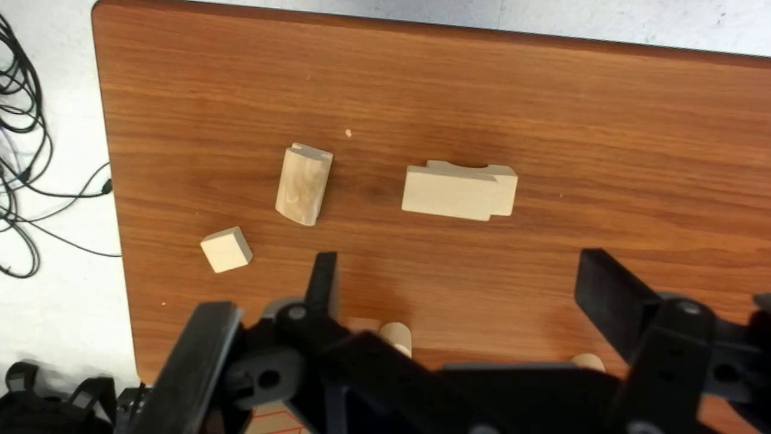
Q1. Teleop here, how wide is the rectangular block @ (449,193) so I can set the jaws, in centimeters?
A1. 3.1 cm

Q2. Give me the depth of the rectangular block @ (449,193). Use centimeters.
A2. 29.7 cm

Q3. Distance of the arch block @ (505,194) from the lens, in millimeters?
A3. 306 mm

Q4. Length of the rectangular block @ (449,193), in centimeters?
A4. 5.9 cm

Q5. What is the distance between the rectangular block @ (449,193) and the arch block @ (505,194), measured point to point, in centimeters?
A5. 4.1 cm

